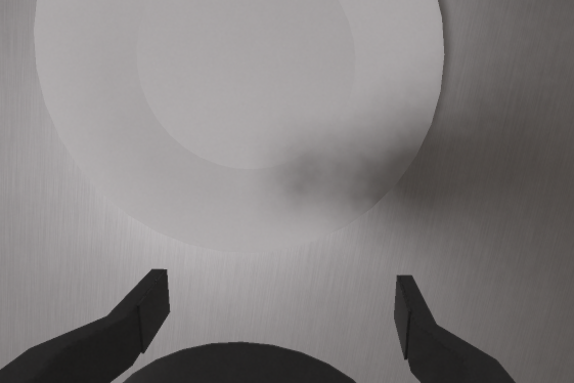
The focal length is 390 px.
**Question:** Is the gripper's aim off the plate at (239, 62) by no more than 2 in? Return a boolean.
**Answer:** False

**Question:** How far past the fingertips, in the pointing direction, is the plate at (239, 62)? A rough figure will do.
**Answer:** Moving straight along its axis, the tool tip reaches the level of the plate at (239, 62) after 14 cm.

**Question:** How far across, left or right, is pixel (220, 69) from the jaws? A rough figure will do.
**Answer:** Taken left-right from the claw, pixel (220, 69) is located 6 cm to the left.

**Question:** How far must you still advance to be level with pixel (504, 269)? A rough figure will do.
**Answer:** Only counting the approach direction, pixel (504, 269) is forward of the fingertip plane by 14 cm.

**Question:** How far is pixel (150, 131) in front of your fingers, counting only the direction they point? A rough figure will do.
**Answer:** Along where the gripper points, the separation between its tips and pixel (150, 131) is 13 cm.

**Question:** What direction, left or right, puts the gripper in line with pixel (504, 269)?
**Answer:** Pixel (504, 269) lies to the gripper's right.

